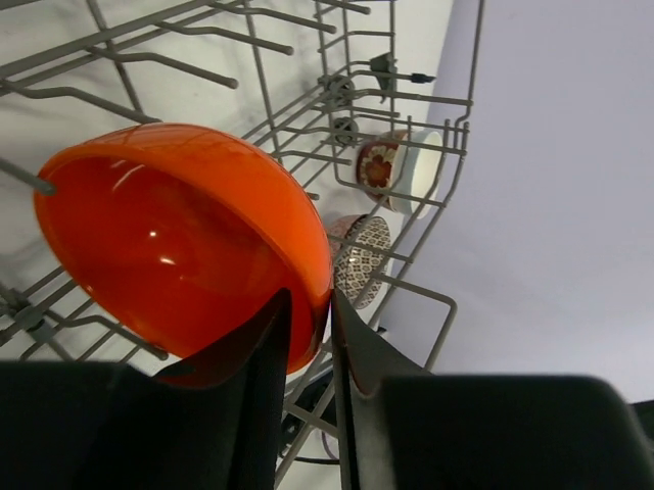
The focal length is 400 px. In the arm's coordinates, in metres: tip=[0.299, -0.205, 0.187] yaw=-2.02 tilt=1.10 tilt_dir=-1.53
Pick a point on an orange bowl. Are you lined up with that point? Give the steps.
Orange bowl: at (176, 222)
Going straight down, the gripper lands at: (169, 248)
Error right in the picture ≈ 0.004 m
Error up in the picture ≈ 0.012 m
Picture right, in the arm's axes = (cos(yaw), sin(yaw)) = (cos(-2.02), sin(-2.02)) = (-0.434, -0.901)
Picture up, in the arm's axes = (-sin(yaw), cos(yaw)) = (0.901, -0.434)
Move = error right · picture right + error up · picture up = 0.004 · (-0.434, -0.901) + 0.012 · (0.901, -0.434) = (0.009, -0.009) m
Target = tip + move = (0.299, -0.205) + (0.009, -0.009) = (0.308, -0.214) m
Distance to move = √(0.009² + (-0.009)²) = 0.013 m
Lined up (within 0.02 m)? 0.013 < 0.02, so yes
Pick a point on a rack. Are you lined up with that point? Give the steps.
Rack: at (289, 106)
Going straight down, the gripper lands at: (169, 248)
Error right in the picture ≈ 0.217 m
Error up in the picture ≈ 0.037 m
Picture right, in the arm's axes = (cos(yaw), sin(yaw)) = (cos(-2.02), sin(-2.02)) = (-0.434, -0.901)
Picture up, in the arm's axes = (-sin(yaw), cos(yaw)) = (0.901, -0.434)
Move = error right · picture right + error up · picture up = 0.217 · (-0.434, -0.901) + 0.037 · (0.901, -0.434) = (-0.061, -0.212) m
Target = tip + move = (0.299, -0.205) + (-0.061, -0.212) = (0.238, -0.417) m
Distance to move = √((-0.061)² + (-0.212)²) = 0.221 m
Lined up (within 0.02 m)? 0.221 ≥ 0.02, so no
